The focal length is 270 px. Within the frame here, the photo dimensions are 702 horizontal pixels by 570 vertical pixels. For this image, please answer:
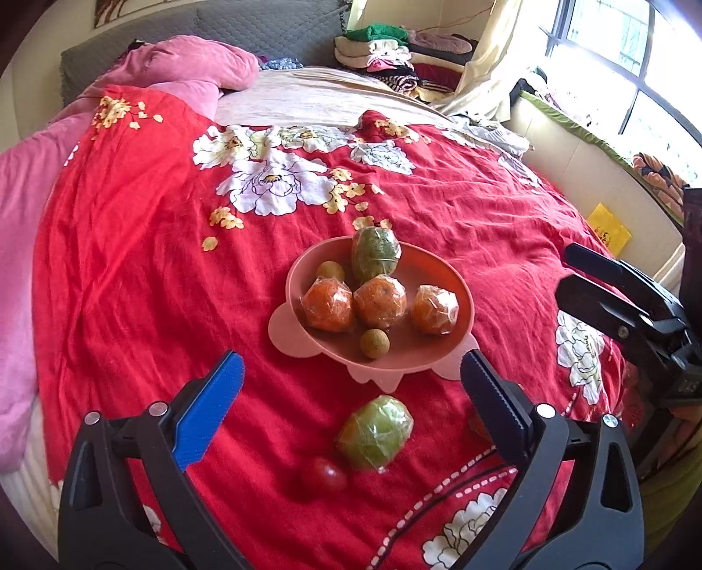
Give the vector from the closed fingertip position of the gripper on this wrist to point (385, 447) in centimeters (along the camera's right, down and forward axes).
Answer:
(2.0, 6.0, 0.2)

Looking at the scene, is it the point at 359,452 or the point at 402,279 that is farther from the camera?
the point at 402,279

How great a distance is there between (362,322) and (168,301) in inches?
6.42

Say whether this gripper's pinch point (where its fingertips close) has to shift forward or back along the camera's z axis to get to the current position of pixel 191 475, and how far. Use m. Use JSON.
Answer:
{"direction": "back", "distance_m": 0.019}

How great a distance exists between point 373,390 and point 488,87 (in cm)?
176.9

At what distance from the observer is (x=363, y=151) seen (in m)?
0.38

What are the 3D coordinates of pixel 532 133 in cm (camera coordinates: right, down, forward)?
(123.8, -100.4, 132.8)

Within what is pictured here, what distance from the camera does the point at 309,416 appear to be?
163 millimetres

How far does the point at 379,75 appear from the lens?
4.133 ft

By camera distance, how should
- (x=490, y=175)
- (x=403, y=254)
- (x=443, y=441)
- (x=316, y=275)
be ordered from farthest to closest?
(x=490, y=175) > (x=403, y=254) > (x=316, y=275) > (x=443, y=441)

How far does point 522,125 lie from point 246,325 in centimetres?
206.4

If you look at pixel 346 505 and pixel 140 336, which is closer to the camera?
pixel 346 505

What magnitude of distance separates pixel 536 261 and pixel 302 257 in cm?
29.6

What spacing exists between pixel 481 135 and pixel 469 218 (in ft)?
4.21

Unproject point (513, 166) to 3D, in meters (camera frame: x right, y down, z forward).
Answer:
(0.370, -0.261, 0.495)

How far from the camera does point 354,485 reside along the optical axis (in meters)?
0.14

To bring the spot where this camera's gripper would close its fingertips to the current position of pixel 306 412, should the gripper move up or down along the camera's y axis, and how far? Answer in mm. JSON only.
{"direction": "down", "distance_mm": 53}

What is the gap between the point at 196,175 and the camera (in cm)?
31.7

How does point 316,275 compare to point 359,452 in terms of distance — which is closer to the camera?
point 359,452

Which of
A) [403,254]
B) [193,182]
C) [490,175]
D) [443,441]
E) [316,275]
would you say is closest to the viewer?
[443,441]

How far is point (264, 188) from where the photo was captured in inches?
11.67

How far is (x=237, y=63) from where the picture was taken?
621 millimetres

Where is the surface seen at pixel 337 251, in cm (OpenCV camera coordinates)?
(-1.2, -2.7, 25.0)

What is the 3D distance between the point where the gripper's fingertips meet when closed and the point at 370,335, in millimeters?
64

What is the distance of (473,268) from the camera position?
0.27 m

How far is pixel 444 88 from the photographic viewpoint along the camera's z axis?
53.93 inches

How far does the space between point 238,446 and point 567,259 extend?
27.3 cm
